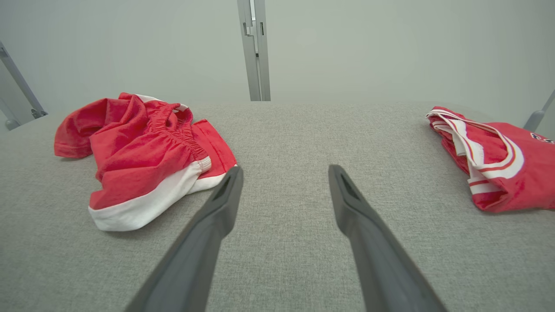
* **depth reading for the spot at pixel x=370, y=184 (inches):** 9.5
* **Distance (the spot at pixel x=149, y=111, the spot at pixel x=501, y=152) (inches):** 18.7
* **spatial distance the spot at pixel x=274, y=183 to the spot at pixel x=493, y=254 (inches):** 8.3
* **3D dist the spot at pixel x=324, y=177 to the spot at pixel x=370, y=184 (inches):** 2.0
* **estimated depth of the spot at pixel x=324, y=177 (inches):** 9.9
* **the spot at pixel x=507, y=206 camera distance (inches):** 7.6
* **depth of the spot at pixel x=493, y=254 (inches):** 6.9
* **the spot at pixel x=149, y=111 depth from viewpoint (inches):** 13.3
